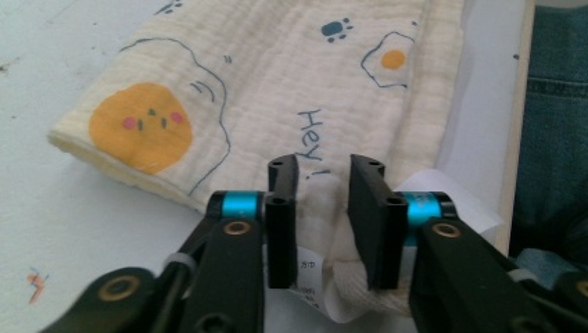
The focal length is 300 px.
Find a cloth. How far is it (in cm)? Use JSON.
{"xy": [243, 82], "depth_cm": 14.6}
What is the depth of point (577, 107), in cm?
22.3
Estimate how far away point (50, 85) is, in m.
0.161
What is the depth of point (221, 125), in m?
0.134
